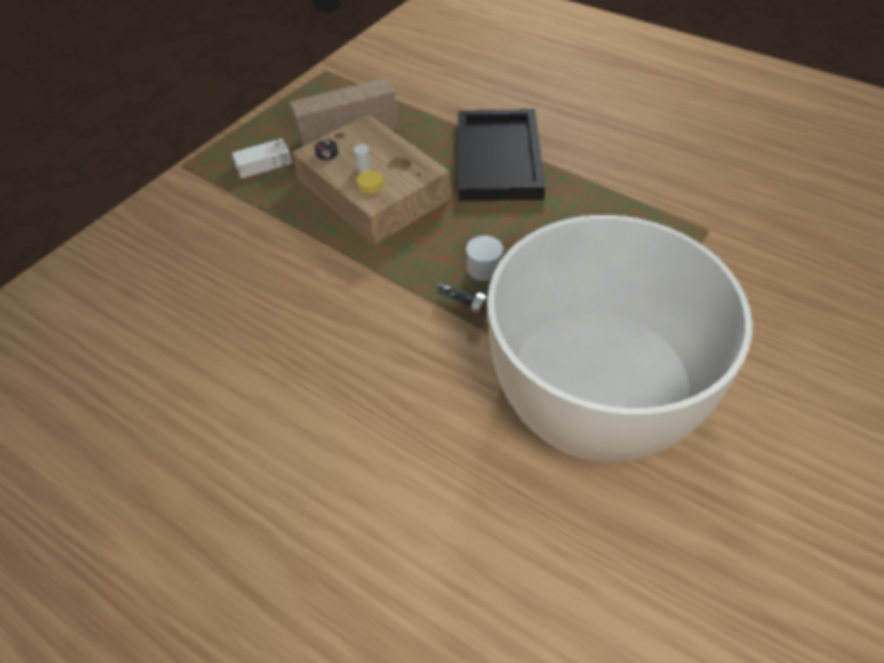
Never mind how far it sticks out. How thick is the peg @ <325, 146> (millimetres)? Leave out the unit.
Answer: 23
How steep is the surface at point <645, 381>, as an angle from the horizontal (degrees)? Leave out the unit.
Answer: 0
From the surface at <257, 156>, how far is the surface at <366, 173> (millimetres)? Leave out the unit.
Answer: 143
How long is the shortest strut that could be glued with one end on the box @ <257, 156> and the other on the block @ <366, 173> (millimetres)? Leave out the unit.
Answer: 28
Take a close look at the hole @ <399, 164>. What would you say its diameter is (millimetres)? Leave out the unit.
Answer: 23
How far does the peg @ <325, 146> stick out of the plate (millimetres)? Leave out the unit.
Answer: 9
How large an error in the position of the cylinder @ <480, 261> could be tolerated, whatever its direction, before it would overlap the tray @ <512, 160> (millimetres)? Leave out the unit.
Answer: 79
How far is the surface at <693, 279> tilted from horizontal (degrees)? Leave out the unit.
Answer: 86
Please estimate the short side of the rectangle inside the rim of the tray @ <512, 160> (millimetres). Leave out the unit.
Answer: 71
